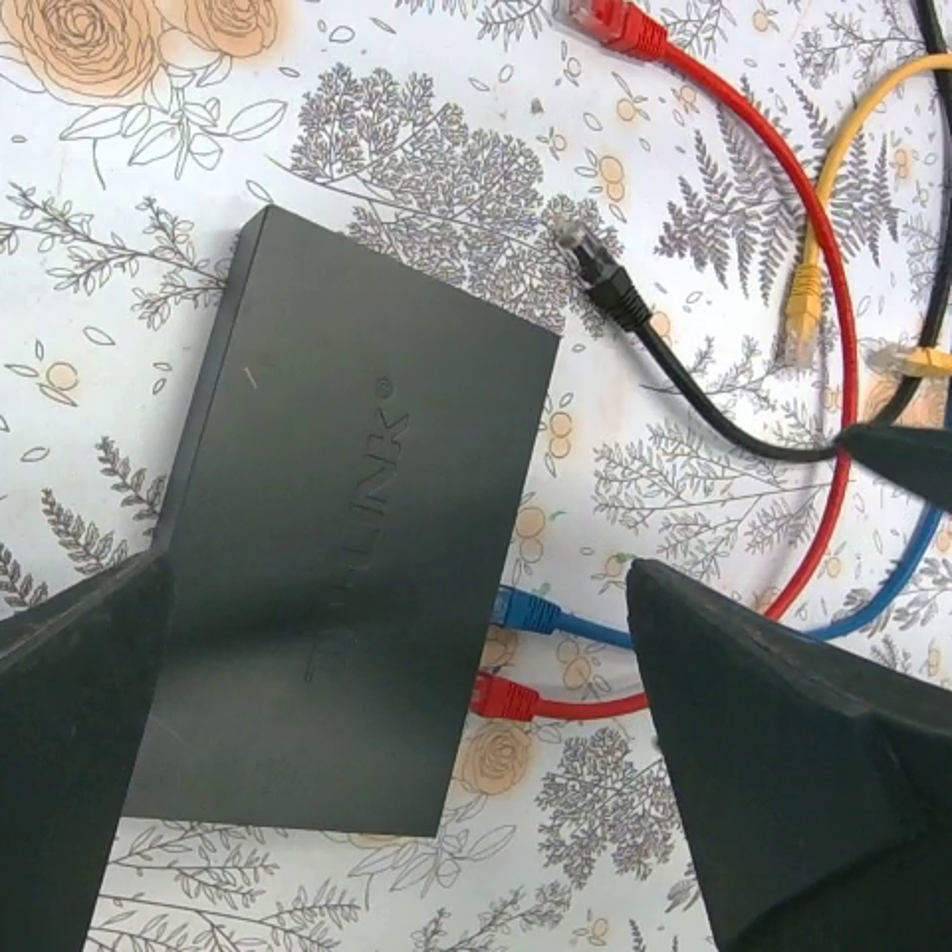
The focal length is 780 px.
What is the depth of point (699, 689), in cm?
11.4
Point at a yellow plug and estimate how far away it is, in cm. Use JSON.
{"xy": [802, 318], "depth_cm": 31.9}
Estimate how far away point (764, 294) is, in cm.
32.4
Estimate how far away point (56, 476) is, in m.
0.203
